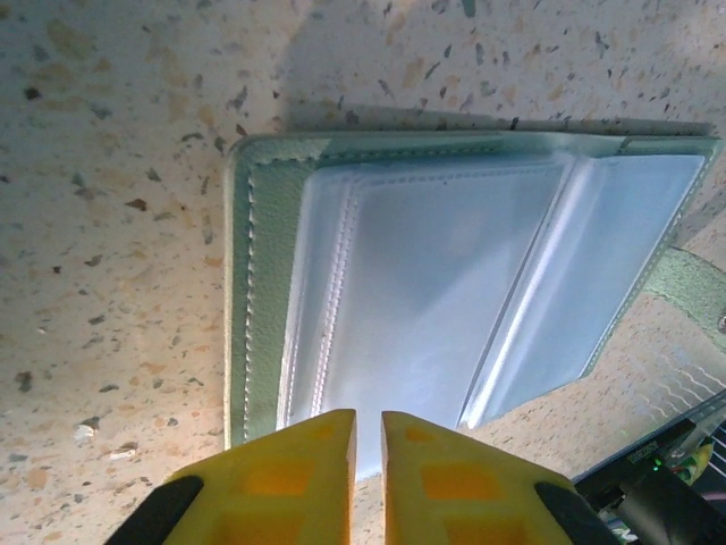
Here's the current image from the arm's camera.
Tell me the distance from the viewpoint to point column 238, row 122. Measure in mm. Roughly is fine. 66 mm
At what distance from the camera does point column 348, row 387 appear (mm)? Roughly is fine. 107 mm
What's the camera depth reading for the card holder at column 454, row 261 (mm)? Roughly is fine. 99 mm
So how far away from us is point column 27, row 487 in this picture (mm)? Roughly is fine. 83 mm
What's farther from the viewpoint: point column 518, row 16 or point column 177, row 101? point column 518, row 16
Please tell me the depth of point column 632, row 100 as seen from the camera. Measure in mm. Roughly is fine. 113 mm
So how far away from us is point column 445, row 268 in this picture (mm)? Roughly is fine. 99 mm
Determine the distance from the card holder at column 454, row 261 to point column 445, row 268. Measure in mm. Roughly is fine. 3 mm
